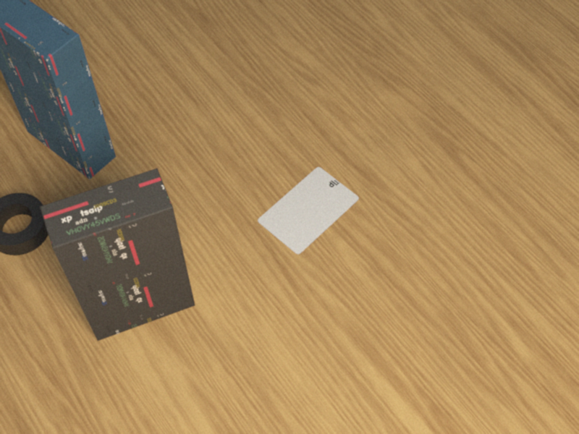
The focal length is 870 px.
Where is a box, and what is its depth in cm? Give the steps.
Position in the image: (121, 253)
Edge pixels: (66, 274), (179, 237)
Span in pixels = √((179 - 66)² + (274 - 237)²) = 119 px
True span ≈ 8.9 cm
Distance = focal length · true span / span in pixels = 870 · 8.9 / 119 = 65.1 cm
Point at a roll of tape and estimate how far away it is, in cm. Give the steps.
Position in the image: (30, 233)
Edge pixels: (24, 193), (24, 254)
Span in pixels = 254 - 193 = 61 px
True span ≈ 5.8 cm
Distance = focal length · true span / span in pixels = 870 · 5.8 / 61 = 82.7 cm
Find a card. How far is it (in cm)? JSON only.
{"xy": [307, 210], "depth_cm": 82.7}
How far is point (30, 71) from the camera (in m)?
0.746
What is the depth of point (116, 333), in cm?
76.1
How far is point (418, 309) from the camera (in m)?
0.772
